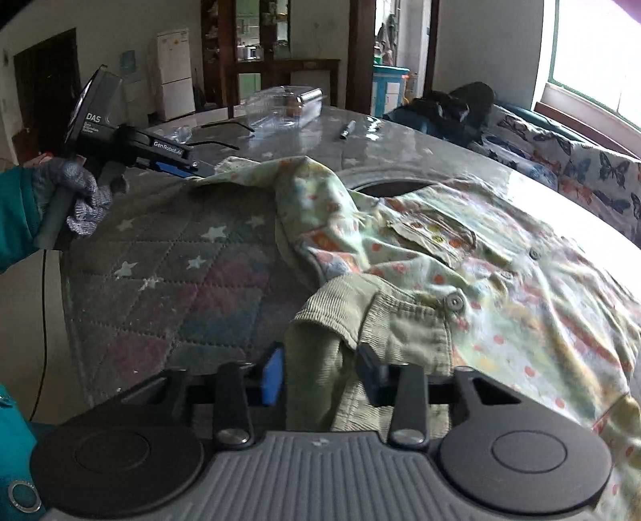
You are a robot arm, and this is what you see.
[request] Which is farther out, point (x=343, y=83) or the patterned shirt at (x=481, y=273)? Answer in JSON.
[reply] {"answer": "point (x=343, y=83)"}
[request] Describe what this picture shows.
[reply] A wrist or hand-held gripper camera looks over a table where a pastel garment lies partly on a quilted mat, with a gloved hand holding another device at the left and a room with a sofa behind.
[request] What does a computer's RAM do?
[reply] It temporarily holds the data and programs the computer is currently using.
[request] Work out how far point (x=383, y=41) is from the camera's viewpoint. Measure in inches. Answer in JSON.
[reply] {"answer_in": 118.9}
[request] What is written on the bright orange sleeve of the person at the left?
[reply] The sleeve is teal, not orange
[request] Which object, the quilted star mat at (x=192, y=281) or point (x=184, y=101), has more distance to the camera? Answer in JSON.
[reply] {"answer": "point (x=184, y=101)"}
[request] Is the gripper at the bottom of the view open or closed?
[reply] It is open
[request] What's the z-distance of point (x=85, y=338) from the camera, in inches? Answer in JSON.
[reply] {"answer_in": 6.8}
